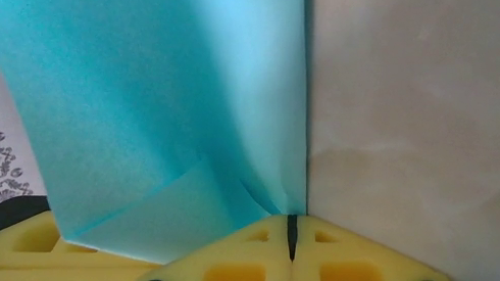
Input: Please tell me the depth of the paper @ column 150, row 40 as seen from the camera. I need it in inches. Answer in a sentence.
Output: From the lens, the paper @ column 150, row 40 is about 3.1 inches away.
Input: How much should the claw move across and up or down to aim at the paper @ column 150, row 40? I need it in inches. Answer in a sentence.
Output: Getting the TCP in line with the paper @ column 150, row 40 takes 1.1 inches to the left and 1.8 inches up.
